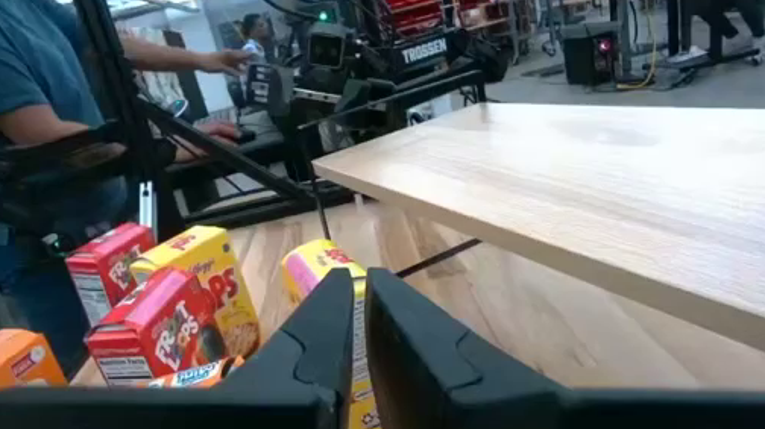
- the red box near (157, 338) L-R distance from jaws: 0.106 metres to the left
- the yellow cereal box near (196, 250) side-to-side offset from the jaws: 0.105 metres to the left
- Aim at the red box near (157, 338) image vertical direction: Down
- the yellow cereal box near (196, 250) offset from fingertips along pointing direction: 0.265 metres
